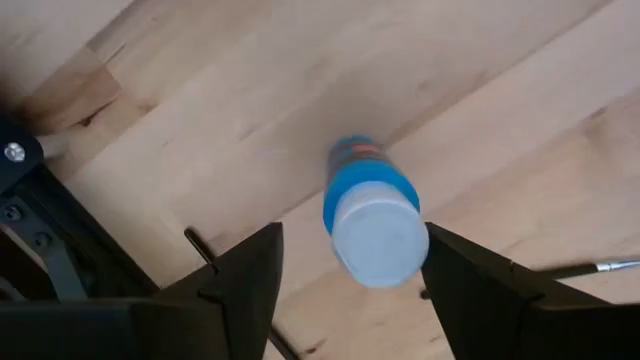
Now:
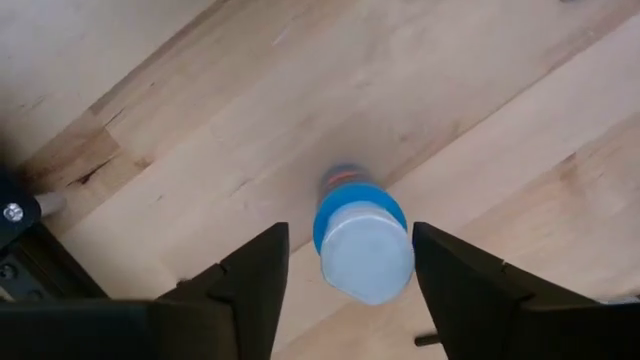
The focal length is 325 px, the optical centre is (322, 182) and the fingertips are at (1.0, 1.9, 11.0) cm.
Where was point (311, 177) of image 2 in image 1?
[321, 127]
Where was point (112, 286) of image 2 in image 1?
[120, 233]
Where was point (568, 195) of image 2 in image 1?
[593, 151]
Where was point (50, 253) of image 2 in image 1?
[56, 197]
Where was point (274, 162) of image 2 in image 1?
[282, 110]
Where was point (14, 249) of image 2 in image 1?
[19, 191]
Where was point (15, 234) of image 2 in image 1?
[19, 175]
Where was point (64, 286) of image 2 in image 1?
[73, 231]
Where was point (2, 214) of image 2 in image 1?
[3, 153]
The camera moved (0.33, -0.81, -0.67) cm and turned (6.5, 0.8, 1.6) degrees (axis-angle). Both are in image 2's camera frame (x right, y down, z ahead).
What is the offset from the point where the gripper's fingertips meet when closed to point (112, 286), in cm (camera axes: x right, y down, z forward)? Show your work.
Match in image 1: (120, 233)
Lens distortion: small
Without the rotation = (120, 233) rotated by (-6.5, -0.8, -1.6) degrees = (110, 278)
Disparity in y = 278 - 286 = -8 px, too small to triangulate
Estimated depth ≈ 20.1 cm
Right of the camera ≈ -13.2 cm
Down from the camera ≈ 6.5 cm
Offset = (right, down, depth) - fingertips = (-13.2, 6.5, 20.1) - (1.0, 1.9, 11.0) = (-14.2, 4.6, 9.1) cm
Is that point where the fingertips would close? no
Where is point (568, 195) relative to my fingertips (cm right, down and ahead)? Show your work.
Match in image 1: (593, 151)
Lens distortion: small
Without the rotation = (593, 151) rotated by (-6.5, -0.8, -1.6) degrees = (583, 181)
Disparity in x = 583 - 568 = 15 px
Pixels from centre = 583 - 322 = 261 px
Depth = (focal length · move right - pixels from centre · move ahead) / disparity = (325 · 0.33 - 261 · (-0.67)) / 15 = (107.25 - (-174.87)) / 15 = 282.12 / 15 = 18.8 cm
Right of the camera ≈ 14.4 cm
Down from the camera ≈ 0.7 cm
Offset = (right, down, depth) - fingertips = (14.4, 0.7, 18.8) - (1.0, 1.9, 11.0) = (13.4, -1.2, 7.8) cm
Is that point where the fingertips would close? no
